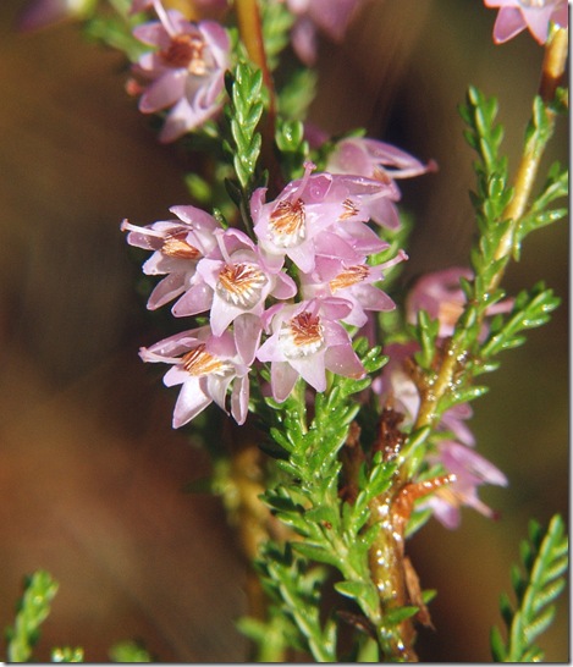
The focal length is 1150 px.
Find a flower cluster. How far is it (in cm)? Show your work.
Pixel: (269, 287)
Opposite edges: (147, 360), (420, 170)
Size in pixels = √((420 − 147)² + (360 − 170)²) = 333 px
Actual size ≈ 1.1 cm
Depth = focal length × actual size / size in pixels = 1150 × 1.1 / 333 = 3.8 cm
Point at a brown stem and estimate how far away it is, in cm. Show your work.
Pixel: (513, 215)
Opposite edges: (429, 424), (568, 32)
Size in pixels = √((568 − 429)² + (424 − 32)²) = 416 px
Actual size ≈ 1.6 cm
Depth = focal length × actual size / size in pixels = 1150 × 1.6 / 416 = 4.4 cm
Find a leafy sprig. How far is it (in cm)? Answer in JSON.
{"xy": [533, 594], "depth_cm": 4.6}
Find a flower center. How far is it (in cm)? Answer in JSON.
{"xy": [241, 284], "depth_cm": 3.9}
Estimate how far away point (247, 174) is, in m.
0.040
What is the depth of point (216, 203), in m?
0.053
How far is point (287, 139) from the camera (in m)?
0.044
